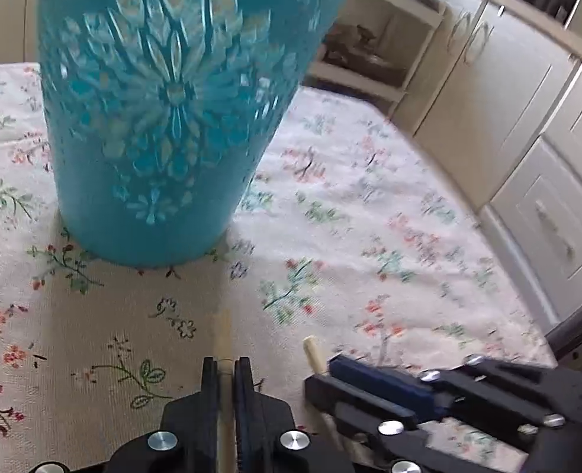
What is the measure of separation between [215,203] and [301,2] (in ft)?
0.31

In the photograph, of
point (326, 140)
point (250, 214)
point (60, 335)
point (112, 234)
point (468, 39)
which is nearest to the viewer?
point (60, 335)

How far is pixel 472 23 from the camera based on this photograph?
78.1 centimetres

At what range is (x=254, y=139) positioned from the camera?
5.54 inches

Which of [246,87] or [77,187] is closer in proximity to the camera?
[246,87]

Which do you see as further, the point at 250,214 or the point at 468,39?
the point at 468,39

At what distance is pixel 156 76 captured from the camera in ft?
0.31

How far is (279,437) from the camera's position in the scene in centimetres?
7.7

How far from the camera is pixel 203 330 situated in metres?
0.16

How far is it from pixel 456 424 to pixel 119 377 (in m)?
0.18

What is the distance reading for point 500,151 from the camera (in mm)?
764

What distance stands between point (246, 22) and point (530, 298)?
81.9 centimetres

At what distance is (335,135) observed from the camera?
358 mm

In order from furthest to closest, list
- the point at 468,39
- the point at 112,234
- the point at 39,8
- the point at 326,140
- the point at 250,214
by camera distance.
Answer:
the point at 468,39, the point at 326,140, the point at 250,214, the point at 112,234, the point at 39,8

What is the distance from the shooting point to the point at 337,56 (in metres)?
0.89

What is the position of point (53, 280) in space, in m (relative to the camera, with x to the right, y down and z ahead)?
(-0.109, 0.019, 0.142)

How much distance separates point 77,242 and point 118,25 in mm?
119

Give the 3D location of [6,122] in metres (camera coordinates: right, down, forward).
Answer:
(-0.200, -0.092, 0.197)

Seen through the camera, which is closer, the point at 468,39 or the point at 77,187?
the point at 77,187

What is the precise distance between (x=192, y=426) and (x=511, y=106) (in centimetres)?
93.1

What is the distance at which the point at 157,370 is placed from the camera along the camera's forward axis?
0.14m

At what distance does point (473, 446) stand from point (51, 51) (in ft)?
0.89

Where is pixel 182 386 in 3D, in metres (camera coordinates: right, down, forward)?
(-0.043, 0.062, 0.136)
